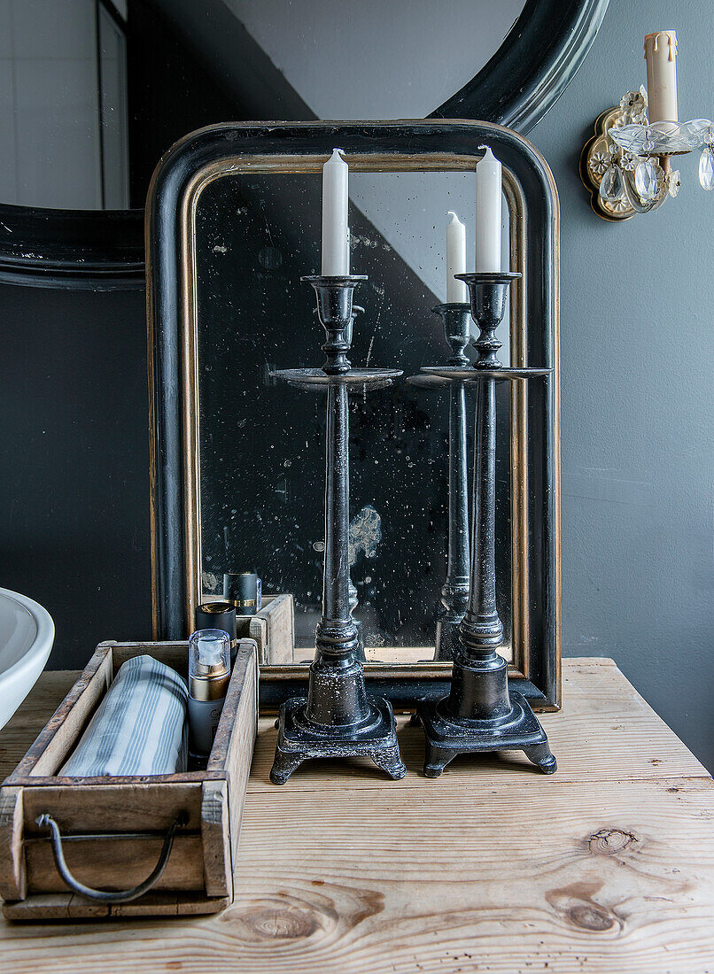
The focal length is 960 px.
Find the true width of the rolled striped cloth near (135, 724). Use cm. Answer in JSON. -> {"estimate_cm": 7.3}
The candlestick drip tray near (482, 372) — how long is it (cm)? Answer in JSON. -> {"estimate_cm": 9.6}
